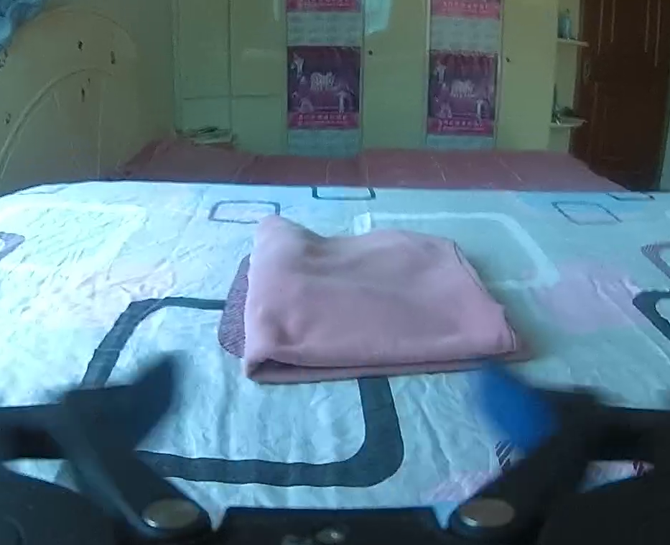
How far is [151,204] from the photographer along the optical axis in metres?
0.830

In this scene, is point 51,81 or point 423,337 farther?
point 51,81

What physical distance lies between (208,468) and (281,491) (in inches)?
2.04

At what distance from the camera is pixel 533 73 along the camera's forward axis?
2715mm

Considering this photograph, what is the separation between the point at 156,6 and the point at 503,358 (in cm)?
248.2

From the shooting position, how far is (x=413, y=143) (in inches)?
112.67

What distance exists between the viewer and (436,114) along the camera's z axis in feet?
9.198

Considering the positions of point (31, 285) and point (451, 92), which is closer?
point (31, 285)

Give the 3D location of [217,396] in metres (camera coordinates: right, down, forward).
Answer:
(-0.092, 0.098, 0.407)

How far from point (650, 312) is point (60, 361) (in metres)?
0.617

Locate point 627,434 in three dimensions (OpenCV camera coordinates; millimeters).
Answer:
(51, 29, 80)

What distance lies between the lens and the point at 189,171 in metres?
1.989

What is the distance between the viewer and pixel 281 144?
2.858 meters

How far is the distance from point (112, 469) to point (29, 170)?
146.1 cm

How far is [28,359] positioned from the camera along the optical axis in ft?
1.385

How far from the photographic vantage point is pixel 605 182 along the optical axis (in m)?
1.862

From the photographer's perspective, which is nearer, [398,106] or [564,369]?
[564,369]

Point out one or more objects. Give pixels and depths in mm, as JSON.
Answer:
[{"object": "cream headboard", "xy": [57, 98], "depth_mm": 1374}, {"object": "pink garment", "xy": [366, 303], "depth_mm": 492}, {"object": "red cover", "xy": [366, 167], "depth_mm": 2039}, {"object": "brown door", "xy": [625, 41], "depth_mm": 3039}]
